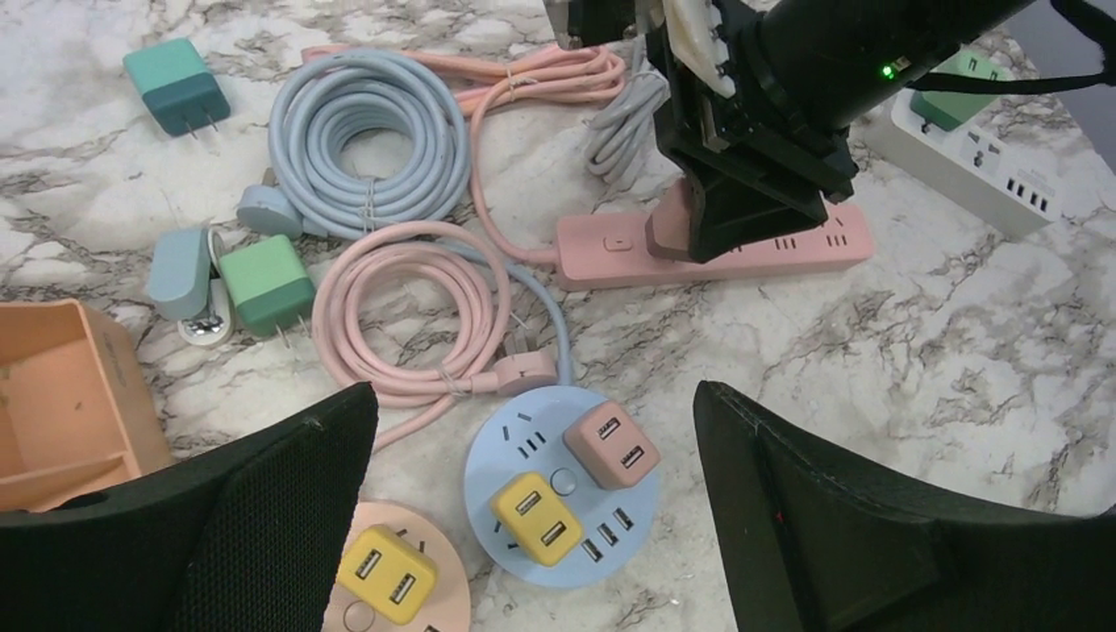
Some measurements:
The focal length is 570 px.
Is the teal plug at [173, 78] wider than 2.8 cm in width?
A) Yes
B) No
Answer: A) Yes
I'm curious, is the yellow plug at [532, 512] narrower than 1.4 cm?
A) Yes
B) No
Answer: B) No
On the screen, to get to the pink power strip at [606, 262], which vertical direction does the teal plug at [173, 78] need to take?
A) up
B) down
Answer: B) down
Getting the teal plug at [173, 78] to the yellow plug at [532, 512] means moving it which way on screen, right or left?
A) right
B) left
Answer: A) right
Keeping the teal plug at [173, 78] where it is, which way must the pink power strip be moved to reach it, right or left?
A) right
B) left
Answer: B) left
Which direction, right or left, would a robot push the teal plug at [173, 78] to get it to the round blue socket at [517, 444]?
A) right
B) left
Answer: A) right
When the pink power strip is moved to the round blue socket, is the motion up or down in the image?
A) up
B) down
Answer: B) down
